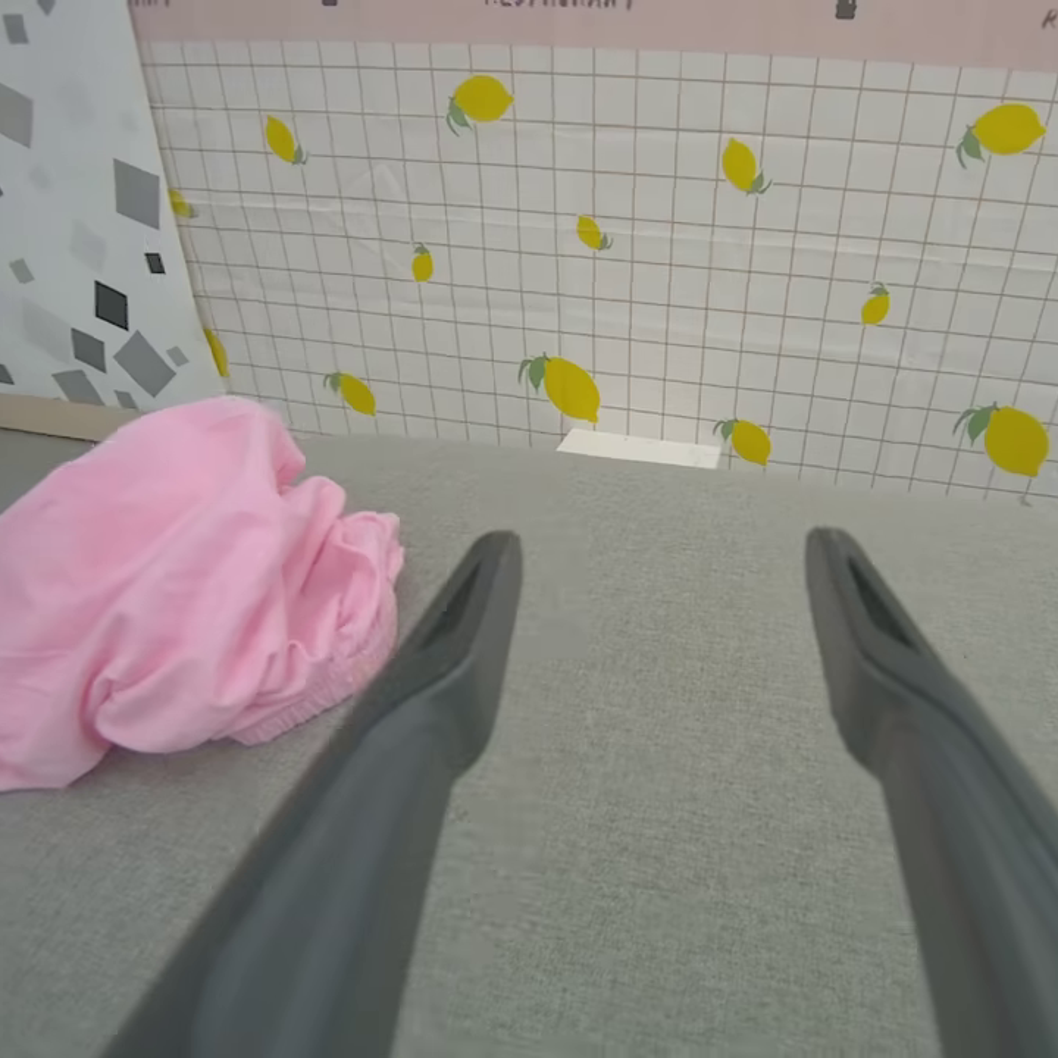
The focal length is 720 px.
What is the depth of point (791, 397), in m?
0.916
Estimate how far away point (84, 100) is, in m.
0.903
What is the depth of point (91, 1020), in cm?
18.1
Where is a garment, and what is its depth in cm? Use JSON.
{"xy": [174, 622], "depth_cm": 22.7}
